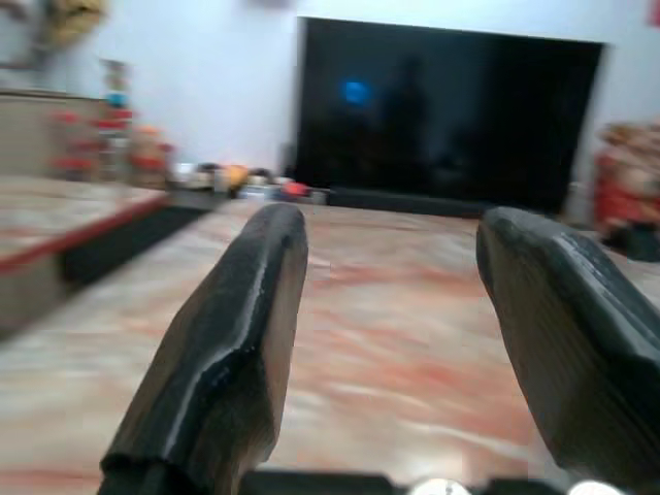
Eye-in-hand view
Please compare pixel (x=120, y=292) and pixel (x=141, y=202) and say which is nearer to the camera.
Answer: pixel (x=120, y=292)
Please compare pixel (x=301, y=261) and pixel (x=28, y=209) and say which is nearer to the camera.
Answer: pixel (x=301, y=261)
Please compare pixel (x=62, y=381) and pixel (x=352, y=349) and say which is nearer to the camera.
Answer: pixel (x=62, y=381)
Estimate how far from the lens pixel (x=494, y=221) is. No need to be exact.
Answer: around 90 mm
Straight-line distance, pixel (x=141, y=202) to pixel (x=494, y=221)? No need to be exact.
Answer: around 905 mm
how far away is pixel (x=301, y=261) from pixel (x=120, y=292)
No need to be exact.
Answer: around 422 mm
